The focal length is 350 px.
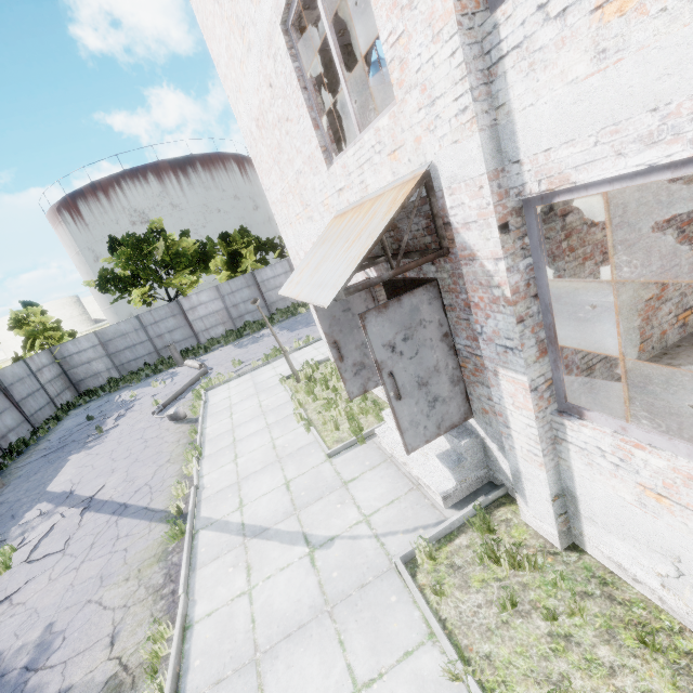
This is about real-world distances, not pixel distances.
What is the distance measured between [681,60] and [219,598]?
7.28m

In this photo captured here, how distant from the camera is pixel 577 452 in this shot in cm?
356

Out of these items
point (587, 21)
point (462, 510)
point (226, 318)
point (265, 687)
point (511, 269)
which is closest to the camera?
point (587, 21)

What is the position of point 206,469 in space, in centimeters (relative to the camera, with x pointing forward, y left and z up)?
(895, 362, -317)

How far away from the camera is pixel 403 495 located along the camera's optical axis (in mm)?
5883

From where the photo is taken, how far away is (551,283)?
3.35 metres

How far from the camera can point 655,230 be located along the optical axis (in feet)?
15.1

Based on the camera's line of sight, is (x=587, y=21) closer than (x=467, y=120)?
Yes

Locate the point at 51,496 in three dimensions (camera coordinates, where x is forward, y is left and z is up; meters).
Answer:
(10.64, 9.06, -4.61)

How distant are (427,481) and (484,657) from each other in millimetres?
2282

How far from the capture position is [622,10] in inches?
73.8

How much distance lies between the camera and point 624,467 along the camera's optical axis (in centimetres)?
312

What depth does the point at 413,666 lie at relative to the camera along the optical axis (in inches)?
144

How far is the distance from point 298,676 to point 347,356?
4611 millimetres

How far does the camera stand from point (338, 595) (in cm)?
466

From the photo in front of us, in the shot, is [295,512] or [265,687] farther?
[295,512]

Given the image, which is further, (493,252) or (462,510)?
(462,510)

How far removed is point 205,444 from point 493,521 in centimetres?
832

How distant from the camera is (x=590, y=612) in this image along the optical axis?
3.56 meters

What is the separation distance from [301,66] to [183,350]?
22223 millimetres

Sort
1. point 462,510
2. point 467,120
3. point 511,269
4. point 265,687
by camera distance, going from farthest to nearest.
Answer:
1. point 462,510
2. point 265,687
3. point 511,269
4. point 467,120

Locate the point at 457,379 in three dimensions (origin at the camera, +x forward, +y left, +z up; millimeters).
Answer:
(4969, -1592, -474)

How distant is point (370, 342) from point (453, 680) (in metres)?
3.55
